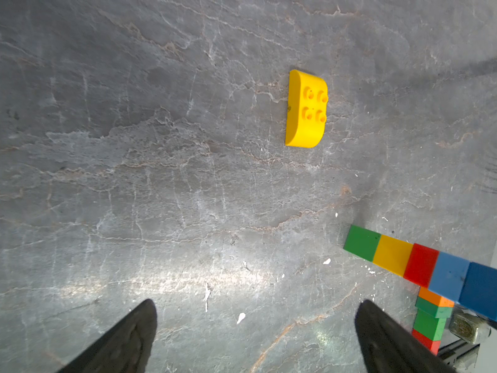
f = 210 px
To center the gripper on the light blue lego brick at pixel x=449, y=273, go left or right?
Right, I think.
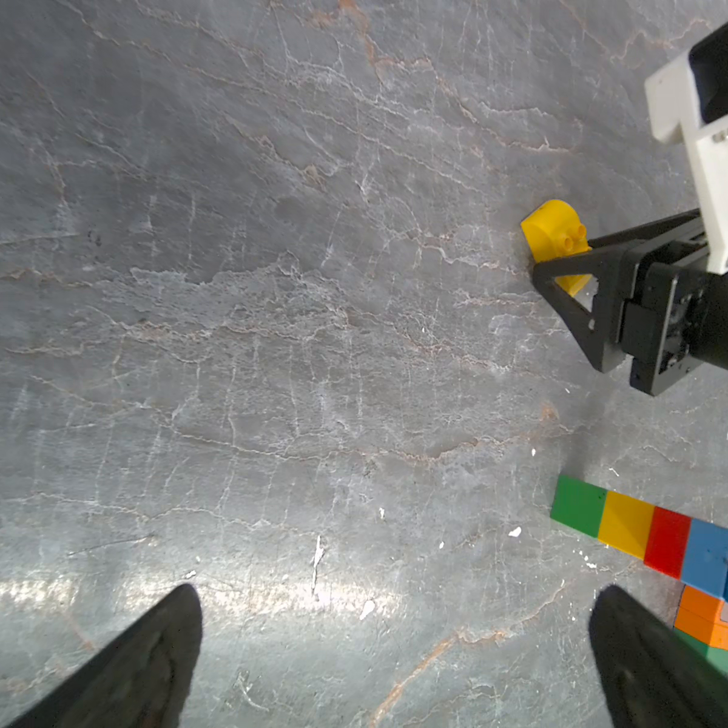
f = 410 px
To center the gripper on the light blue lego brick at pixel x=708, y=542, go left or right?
Right, I think.
